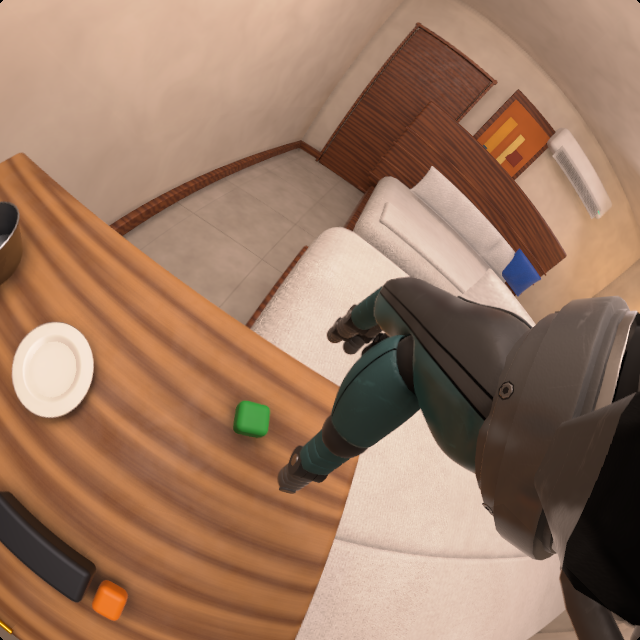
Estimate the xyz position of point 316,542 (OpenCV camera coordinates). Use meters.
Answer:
(-0.004, 0.283, 0.265)

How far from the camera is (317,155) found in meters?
2.985

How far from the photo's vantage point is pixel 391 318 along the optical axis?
0.359 feet

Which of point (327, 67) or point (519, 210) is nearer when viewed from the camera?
point (327, 67)

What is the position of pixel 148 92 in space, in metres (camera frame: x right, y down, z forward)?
(-0.698, -0.926, 0.667)

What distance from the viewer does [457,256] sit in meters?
2.051

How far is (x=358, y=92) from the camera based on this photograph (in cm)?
235.0

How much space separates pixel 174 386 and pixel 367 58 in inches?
139.93

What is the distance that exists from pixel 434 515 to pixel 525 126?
3540 mm

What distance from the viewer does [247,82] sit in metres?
1.172

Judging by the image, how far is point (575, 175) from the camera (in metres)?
1.788

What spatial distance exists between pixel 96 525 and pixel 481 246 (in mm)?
3057

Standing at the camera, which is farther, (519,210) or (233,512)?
(519,210)

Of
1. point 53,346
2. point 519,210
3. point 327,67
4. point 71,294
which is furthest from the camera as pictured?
point 519,210

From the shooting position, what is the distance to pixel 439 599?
1.382 feet

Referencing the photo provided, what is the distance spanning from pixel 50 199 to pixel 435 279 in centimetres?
182.6

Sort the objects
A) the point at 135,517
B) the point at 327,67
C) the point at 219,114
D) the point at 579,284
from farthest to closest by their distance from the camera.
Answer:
the point at 579,284
the point at 327,67
the point at 219,114
the point at 135,517

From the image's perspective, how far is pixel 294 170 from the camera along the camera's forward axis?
2513 mm

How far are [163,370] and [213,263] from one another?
1.226 metres

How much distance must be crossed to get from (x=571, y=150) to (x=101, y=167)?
3999mm

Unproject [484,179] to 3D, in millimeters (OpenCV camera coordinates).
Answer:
(1731, -1478, 2227)

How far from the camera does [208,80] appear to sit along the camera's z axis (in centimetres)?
90.4

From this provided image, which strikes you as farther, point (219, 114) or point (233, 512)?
point (219, 114)
